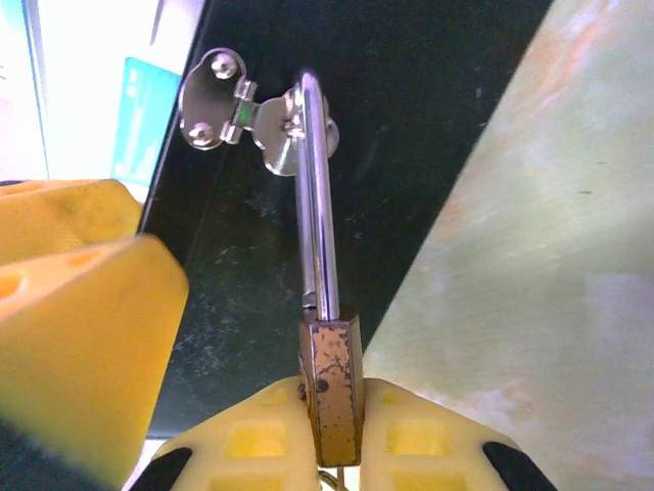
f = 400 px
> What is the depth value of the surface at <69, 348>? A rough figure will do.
Looks like 6 centimetres.
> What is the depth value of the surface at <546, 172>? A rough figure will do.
Looks like 10 centimetres.
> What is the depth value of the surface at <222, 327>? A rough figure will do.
Looks like 13 centimetres.
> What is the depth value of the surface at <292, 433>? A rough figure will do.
Looks like 7 centimetres.
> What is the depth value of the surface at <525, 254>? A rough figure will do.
Looks like 10 centimetres.
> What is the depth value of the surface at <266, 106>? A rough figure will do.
Looks like 9 centimetres.
